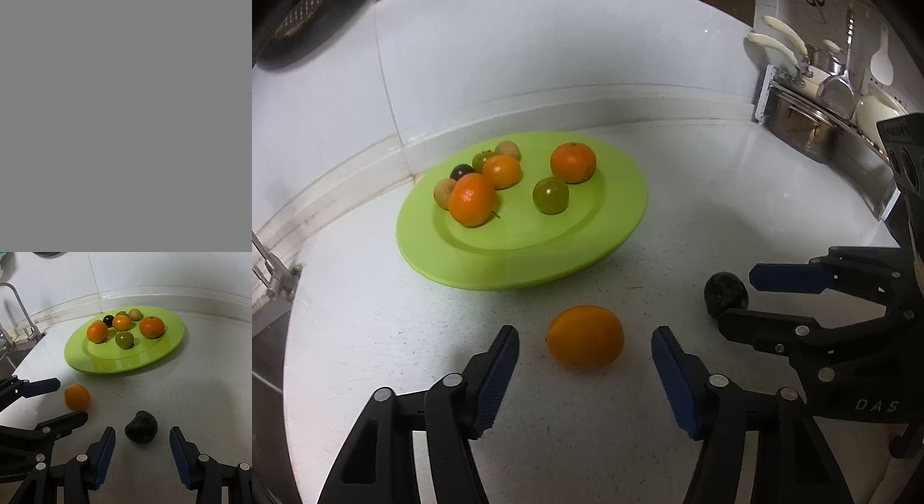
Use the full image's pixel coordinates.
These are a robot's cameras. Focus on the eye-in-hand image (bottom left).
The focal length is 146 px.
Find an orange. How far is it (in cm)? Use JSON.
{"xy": [76, 397], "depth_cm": 15.1}
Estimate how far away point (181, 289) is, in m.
0.26
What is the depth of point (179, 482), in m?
0.11
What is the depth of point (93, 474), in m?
0.07
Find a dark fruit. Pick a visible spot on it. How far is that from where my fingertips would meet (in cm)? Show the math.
Where the fingertips would meet: at (143, 430), depth ≈ 12.9 cm
Dark fruit: at (141, 430), depth ≈ 12.2 cm
Ahead = object depth - fingertip depth = 12.2 - 12.9 = -0.7 cm
Right of the fingertips ≈ -0.2 cm
Down from the fingertips ≈ -0.3 cm
Total distance = √(ahead² + right² + down²) = √((-0.7)² + (-0.2)² + (-0.3)²) = 0.8 cm
